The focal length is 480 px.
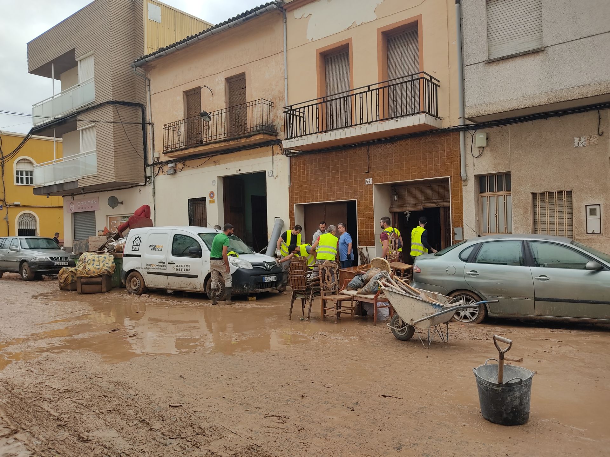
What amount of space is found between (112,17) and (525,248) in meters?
18.4

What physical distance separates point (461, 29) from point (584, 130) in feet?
11.5

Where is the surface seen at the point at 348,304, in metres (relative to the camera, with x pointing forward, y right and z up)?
(10.22, 0.91, -1.60)

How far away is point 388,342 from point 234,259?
17.4 ft

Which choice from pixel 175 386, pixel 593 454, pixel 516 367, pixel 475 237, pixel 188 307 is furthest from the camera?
pixel 188 307

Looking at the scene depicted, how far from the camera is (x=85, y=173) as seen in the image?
67.3ft

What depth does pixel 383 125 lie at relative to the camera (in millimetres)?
11711

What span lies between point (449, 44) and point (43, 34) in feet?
66.7

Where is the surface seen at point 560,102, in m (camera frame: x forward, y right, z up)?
(9.29, 4.91, 2.41)

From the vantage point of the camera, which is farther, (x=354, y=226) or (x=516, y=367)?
(x=354, y=226)

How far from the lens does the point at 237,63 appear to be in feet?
53.0

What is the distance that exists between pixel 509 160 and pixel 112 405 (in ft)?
30.3

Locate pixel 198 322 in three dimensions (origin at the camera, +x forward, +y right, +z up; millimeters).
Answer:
(8805, -1943, -1706)

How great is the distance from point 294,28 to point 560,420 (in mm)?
13210

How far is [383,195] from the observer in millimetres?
13180

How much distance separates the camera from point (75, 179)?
20969 mm

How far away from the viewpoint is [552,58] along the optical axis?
929 centimetres

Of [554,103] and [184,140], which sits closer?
[554,103]

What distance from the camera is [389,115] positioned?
12523mm

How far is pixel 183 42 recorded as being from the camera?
56.1 feet

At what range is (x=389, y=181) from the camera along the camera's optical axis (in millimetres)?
12570

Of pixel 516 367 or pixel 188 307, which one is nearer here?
pixel 516 367

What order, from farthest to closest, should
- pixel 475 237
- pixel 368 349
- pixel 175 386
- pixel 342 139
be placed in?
pixel 342 139 > pixel 475 237 > pixel 368 349 > pixel 175 386
